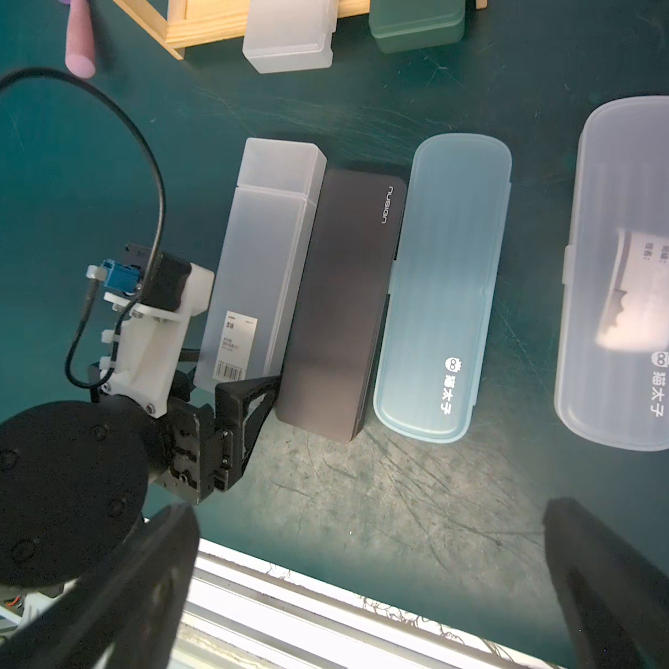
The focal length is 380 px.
true width of the teal case seen at [442, 280]: 76 mm
